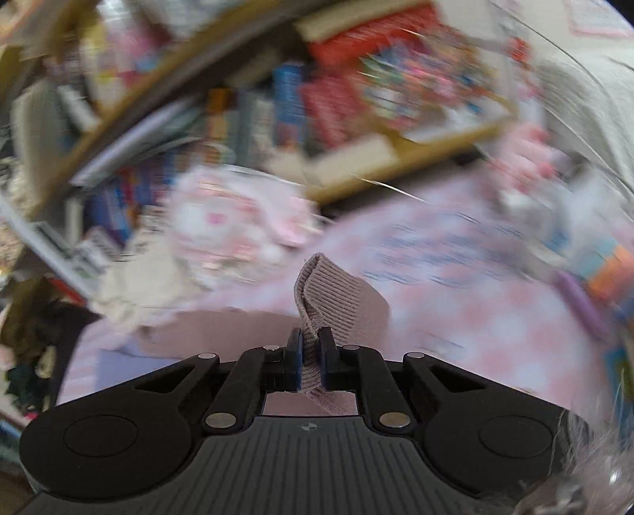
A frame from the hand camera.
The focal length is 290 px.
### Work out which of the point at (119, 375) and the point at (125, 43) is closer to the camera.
the point at (125, 43)

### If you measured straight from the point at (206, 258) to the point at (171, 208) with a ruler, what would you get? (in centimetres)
8.8 centimeters

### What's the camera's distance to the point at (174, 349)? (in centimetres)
40.9 centimeters

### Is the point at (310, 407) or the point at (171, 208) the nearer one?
the point at (310, 407)

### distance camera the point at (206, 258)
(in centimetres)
40.8 centimeters

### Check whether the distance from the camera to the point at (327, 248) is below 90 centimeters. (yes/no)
yes

